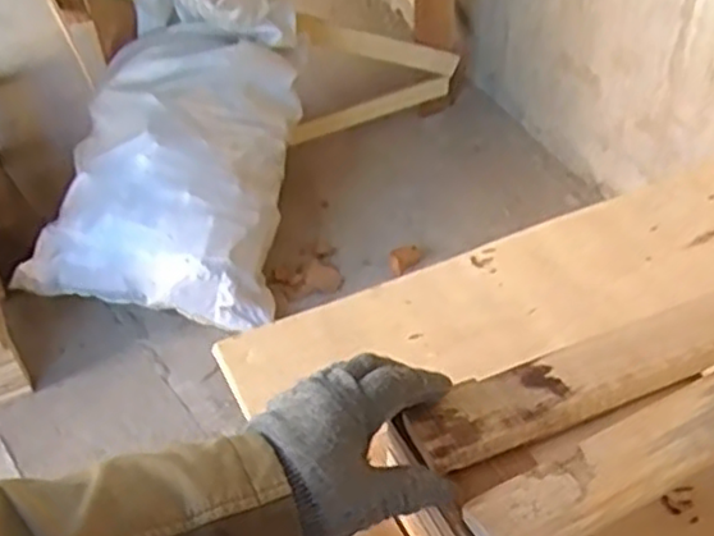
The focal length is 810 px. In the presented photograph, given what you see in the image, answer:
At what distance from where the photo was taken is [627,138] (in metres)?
1.670

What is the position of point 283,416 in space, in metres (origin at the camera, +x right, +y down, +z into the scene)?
(-0.042, 0.086, 0.451)

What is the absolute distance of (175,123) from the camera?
4.832 feet

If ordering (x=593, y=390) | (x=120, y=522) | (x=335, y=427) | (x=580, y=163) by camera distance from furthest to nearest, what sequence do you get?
(x=580, y=163), (x=593, y=390), (x=335, y=427), (x=120, y=522)

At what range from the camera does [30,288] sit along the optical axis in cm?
158.8

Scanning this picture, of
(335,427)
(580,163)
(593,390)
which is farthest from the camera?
(580,163)

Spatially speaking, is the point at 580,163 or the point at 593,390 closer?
the point at 593,390

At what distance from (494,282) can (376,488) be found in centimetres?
37.3

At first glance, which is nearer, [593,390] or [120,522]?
[120,522]

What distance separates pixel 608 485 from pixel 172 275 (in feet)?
3.765

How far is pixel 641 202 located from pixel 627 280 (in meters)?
0.118

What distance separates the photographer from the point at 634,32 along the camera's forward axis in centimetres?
158.4

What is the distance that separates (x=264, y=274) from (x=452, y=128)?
69.6 centimetres

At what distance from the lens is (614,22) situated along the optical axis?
163.7 centimetres

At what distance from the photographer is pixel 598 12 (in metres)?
1.689

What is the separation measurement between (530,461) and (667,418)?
0.088 metres

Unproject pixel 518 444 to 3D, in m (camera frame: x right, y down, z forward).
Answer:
(0.099, 0.109, 0.482)

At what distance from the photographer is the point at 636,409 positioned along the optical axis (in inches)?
19.40

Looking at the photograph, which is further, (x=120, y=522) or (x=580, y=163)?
(x=580, y=163)

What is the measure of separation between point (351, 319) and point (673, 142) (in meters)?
1.045

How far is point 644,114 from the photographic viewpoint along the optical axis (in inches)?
63.57

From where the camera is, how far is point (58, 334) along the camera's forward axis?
1.625 metres

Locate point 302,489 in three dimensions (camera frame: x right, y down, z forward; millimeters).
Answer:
(-29, 120, 420)
